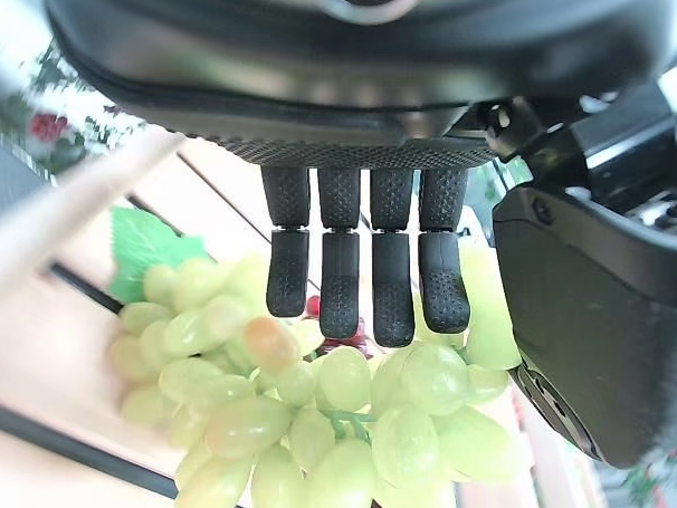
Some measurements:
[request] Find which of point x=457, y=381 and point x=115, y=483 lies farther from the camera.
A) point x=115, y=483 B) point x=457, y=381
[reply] A)
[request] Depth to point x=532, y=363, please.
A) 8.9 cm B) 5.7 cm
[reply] A)
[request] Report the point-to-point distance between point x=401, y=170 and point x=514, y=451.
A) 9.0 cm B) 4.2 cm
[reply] A)
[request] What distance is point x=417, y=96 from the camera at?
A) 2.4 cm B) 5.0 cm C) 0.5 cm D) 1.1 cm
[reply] B)
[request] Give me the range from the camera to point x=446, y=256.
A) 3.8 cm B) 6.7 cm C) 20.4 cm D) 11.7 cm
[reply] D)
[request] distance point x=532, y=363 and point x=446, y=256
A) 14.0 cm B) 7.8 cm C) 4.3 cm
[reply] C)
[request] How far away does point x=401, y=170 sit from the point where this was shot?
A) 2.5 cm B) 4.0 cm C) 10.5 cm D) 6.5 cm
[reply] C)
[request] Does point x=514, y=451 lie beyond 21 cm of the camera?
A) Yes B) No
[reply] B)
